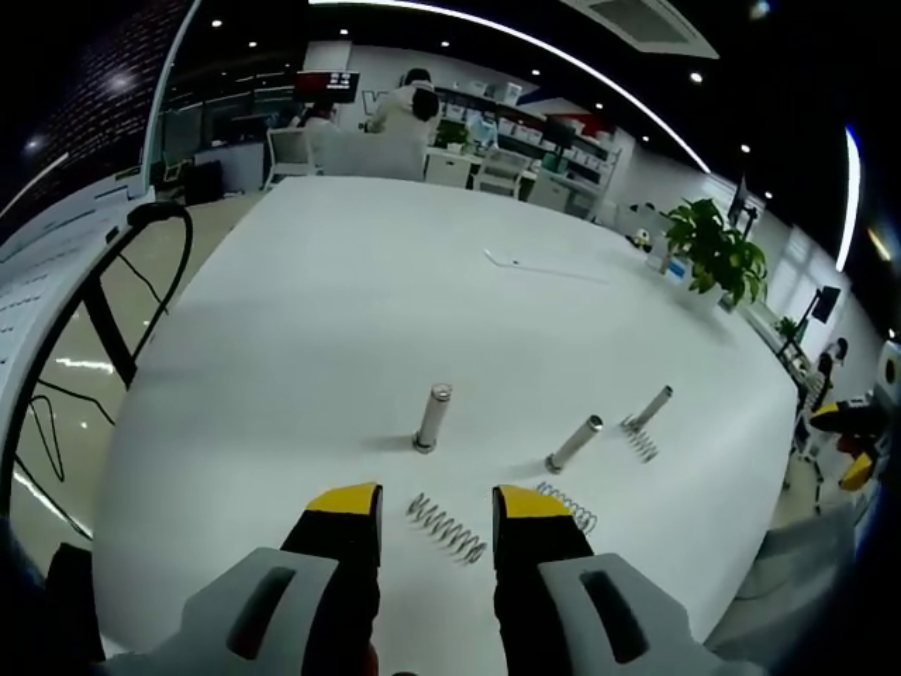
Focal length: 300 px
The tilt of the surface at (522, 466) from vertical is 90°.
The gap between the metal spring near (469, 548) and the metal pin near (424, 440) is 3.3 cm.
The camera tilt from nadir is 52°.
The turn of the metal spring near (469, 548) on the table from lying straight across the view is 40°.
